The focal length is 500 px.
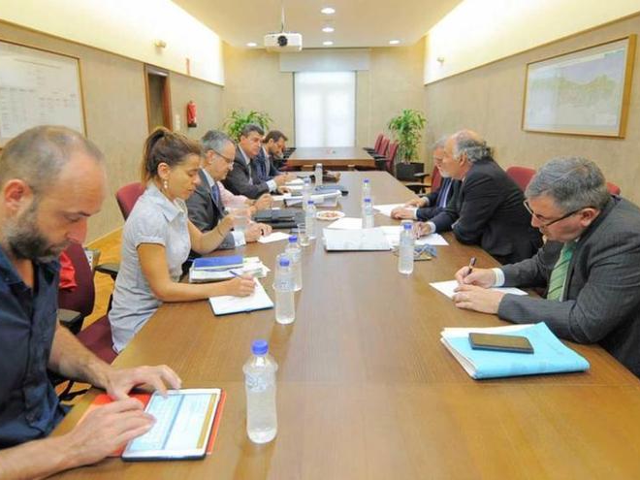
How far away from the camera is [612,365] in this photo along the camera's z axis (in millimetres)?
1315

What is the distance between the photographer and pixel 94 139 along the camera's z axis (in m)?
4.95

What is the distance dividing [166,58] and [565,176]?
6652 millimetres

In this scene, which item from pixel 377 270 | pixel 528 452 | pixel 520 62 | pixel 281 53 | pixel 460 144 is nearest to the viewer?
pixel 528 452

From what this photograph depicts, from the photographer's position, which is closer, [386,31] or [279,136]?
[279,136]

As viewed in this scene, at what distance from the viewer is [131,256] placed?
1.77 m

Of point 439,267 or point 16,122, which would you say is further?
point 16,122

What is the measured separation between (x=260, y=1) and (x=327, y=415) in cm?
611

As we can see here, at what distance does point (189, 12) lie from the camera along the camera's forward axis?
22.7ft

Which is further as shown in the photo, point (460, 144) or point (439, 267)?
point (460, 144)

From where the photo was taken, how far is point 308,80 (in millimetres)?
11060

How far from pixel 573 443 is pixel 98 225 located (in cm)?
491

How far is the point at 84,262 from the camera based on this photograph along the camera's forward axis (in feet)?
6.91

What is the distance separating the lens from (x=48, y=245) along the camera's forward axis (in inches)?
39.7

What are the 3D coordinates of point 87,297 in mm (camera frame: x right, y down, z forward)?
(-1001, 246, 2089)

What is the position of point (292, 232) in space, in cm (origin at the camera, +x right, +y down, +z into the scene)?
(-15, -4, 263)

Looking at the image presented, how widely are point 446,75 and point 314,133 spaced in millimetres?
3401

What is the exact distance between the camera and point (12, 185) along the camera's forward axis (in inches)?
37.6

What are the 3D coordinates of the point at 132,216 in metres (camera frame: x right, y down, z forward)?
(-0.67, -0.08, 1.73)

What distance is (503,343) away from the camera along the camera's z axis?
1.30 meters

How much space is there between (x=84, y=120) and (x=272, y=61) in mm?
6764

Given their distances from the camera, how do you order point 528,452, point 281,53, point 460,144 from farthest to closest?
point 281,53, point 460,144, point 528,452

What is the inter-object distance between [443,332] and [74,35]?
4531mm
